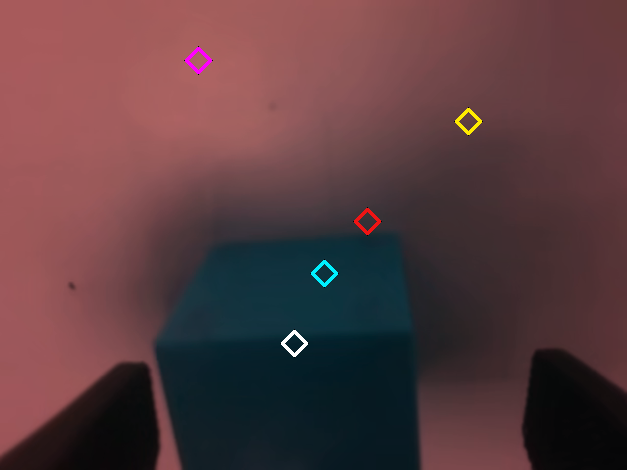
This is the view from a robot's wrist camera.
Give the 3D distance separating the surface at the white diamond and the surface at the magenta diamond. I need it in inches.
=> 2.1
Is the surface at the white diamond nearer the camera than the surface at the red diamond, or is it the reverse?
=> surface at the white diamond
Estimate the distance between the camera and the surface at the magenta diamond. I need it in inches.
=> 4.1
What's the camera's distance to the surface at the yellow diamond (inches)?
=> 4.3
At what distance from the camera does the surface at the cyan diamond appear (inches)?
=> 4.2
